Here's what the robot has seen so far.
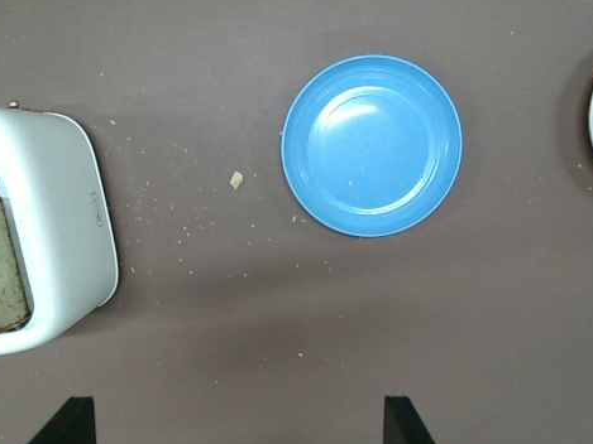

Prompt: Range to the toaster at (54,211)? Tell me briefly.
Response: Roughly 43.4 centimeters from the viewpoint.

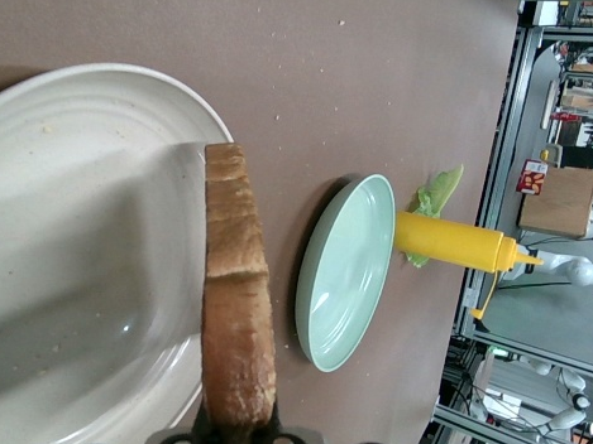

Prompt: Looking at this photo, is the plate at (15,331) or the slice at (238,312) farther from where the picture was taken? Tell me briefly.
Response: Looks like the plate.

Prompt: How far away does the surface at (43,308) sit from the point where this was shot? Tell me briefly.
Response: About 19.9 centimeters.

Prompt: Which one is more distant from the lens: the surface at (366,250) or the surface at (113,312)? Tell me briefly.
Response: The surface at (366,250).

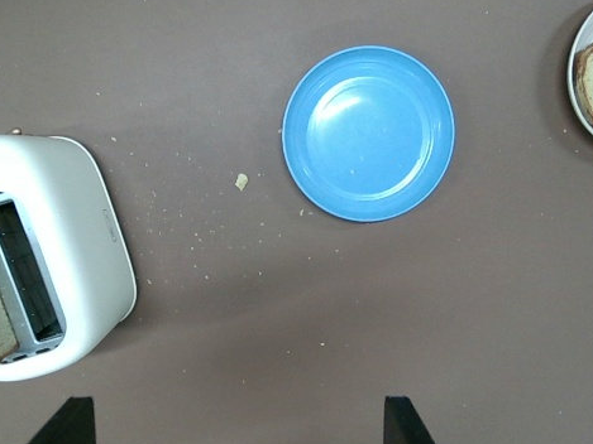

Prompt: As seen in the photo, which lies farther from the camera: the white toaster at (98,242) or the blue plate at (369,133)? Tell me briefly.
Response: The blue plate lies farther out.

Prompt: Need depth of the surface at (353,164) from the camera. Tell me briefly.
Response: Its depth is about 58.2 centimeters.

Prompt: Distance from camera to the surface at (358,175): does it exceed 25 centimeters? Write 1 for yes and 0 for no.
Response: 1

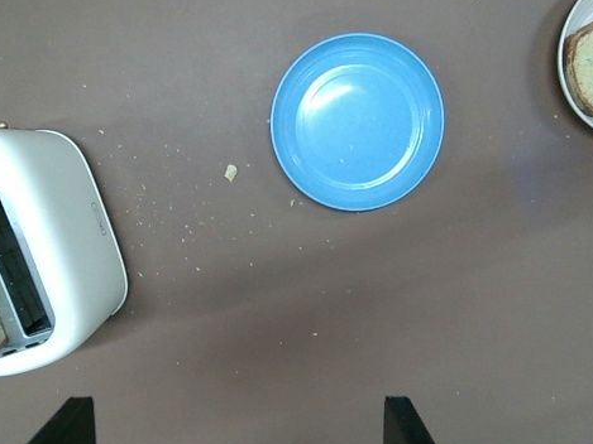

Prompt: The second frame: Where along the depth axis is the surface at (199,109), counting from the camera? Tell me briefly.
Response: Approximately 24.1 centimeters.

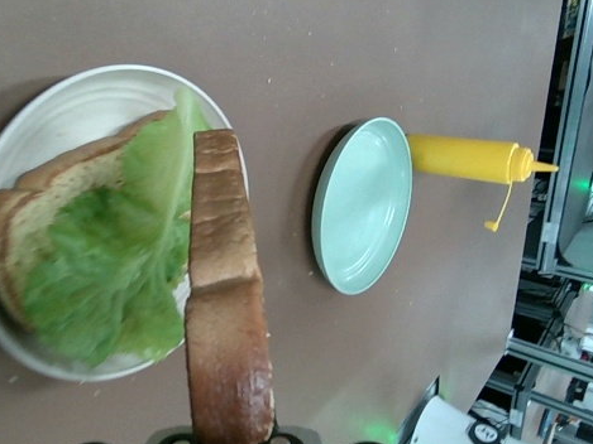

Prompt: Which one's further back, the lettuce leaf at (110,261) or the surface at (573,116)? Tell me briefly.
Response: The more distant is the surface at (573,116).

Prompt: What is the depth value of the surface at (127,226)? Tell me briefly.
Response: Estimated at 28.6 centimeters.

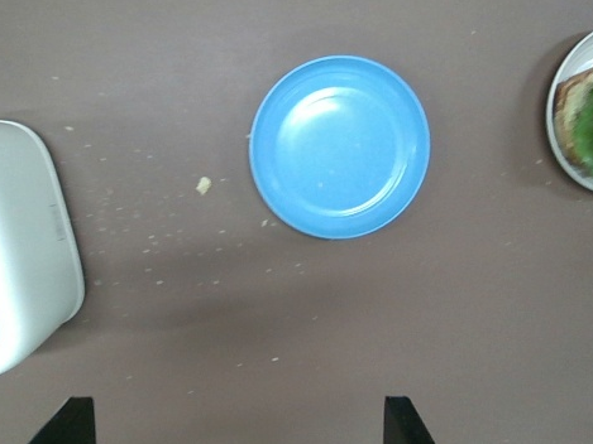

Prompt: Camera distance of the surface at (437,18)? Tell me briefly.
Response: I'd say 55.1 centimeters.

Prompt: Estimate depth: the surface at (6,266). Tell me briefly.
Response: The depth is 38.7 centimeters.

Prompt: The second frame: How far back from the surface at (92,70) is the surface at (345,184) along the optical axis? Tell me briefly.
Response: About 29.9 centimeters.

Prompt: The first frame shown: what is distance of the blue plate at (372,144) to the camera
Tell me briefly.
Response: That's 55.8 centimeters.

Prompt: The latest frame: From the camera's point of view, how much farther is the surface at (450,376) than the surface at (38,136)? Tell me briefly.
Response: The gap is 10.7 centimeters.

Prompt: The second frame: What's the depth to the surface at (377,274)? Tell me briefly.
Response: 57.5 centimeters, roughly.

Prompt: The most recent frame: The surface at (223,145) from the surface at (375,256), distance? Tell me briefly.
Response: The distance is about 22.1 centimeters.

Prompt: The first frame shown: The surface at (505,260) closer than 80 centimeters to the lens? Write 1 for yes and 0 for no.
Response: 1

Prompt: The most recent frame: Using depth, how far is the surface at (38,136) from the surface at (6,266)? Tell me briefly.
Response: Around 18.8 centimeters, point to point.

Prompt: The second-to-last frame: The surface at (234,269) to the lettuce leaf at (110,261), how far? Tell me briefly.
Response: Around 17.7 centimeters.

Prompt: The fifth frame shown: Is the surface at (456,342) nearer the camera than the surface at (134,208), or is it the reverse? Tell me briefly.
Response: The surface at (134,208) is closer.

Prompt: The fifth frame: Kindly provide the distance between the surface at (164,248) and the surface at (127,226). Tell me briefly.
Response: I'd say 2.6 centimeters.

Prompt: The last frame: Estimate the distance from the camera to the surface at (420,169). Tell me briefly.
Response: The surface at (420,169) sits about 55.7 centimeters away.

